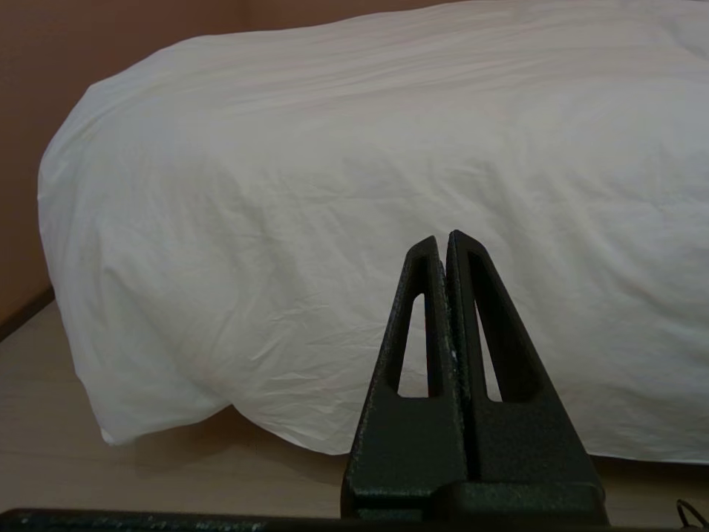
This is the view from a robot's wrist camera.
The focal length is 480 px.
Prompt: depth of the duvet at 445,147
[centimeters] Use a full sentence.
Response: The distance between the lens and the duvet at 445,147 is 57.7 cm.

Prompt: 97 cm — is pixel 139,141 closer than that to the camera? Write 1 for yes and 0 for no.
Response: 1

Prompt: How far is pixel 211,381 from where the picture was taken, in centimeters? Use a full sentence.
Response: Along the camera's viewing axis, pixel 211,381 is 70.1 cm out.

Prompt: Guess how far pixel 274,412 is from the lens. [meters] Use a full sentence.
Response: Looking through the camera, pixel 274,412 is about 0.700 m away.

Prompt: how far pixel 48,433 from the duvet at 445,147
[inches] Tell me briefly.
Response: Straight-line distance, pixel 48,433 to the duvet at 445,147: 40.6 in.

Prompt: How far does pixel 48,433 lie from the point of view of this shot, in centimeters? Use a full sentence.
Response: The estimated depth of pixel 48,433 from the camera is 107.5 cm.

